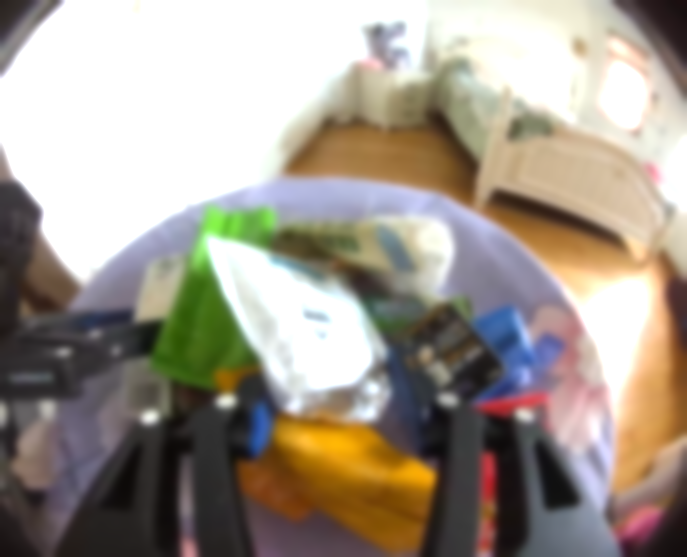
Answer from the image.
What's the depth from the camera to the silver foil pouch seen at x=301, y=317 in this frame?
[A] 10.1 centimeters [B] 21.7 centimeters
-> [A]
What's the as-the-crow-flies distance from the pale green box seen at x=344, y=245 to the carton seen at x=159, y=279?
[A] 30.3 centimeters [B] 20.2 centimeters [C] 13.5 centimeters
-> [C]
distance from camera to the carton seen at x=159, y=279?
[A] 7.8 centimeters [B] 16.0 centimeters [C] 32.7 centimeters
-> [B]
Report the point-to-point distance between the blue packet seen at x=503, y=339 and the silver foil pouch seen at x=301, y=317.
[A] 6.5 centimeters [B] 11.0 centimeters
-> [B]
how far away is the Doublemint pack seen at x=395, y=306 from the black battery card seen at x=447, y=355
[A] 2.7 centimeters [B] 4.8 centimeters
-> [B]
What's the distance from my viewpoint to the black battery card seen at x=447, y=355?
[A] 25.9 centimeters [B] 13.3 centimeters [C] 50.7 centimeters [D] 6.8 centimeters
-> [B]
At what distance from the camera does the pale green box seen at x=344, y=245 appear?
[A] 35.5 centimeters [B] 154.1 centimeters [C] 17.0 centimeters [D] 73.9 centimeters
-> [C]
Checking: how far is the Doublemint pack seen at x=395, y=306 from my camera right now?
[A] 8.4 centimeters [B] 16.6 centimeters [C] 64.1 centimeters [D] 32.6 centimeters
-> [B]
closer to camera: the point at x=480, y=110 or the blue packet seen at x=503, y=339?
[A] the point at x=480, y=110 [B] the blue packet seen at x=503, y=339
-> [B]
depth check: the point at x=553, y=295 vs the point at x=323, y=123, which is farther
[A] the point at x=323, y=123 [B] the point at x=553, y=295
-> [A]
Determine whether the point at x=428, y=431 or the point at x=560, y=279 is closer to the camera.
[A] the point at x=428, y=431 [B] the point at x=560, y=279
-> [A]
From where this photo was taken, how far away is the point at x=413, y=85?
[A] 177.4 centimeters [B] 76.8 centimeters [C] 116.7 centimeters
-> [A]
